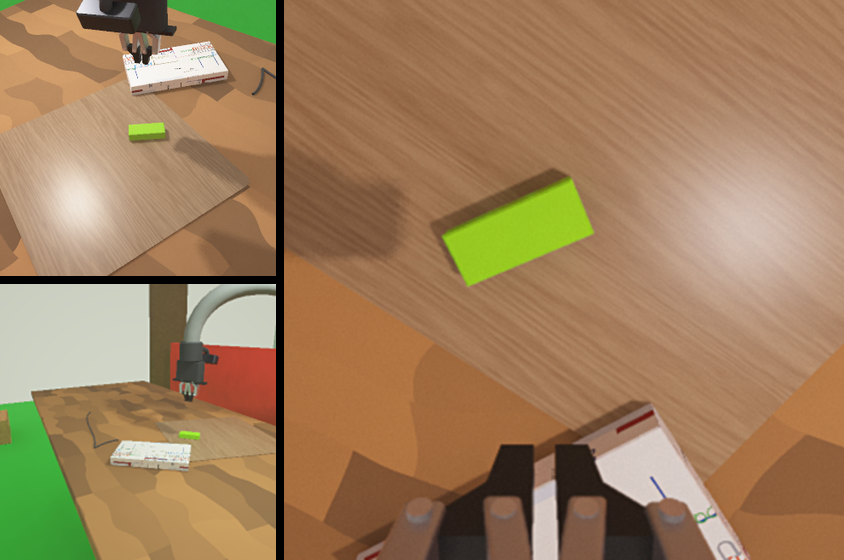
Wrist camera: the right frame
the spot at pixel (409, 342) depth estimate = 0.231 m
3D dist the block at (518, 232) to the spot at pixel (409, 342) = 0.080 m
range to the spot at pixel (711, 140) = 0.205 m
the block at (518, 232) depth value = 0.200 m
